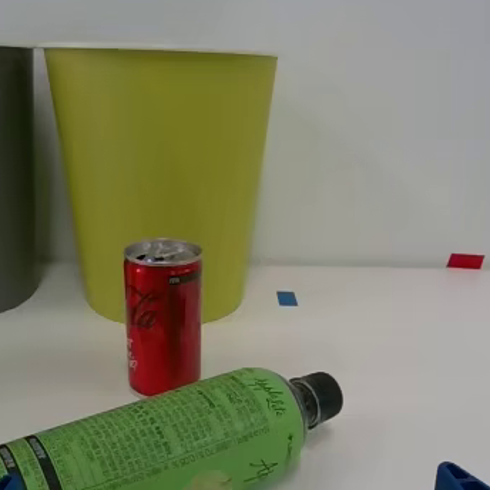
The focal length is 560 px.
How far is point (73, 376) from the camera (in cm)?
42.0
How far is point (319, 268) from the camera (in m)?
0.67
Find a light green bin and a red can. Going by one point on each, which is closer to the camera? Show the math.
Light green bin: pixel (133, 146), depth ~ 42.3 cm
Red can: pixel (161, 288), depth ~ 35.5 cm
Depths: 35.5 < 42.3
Closer to the camera: red can
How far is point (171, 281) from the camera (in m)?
0.35
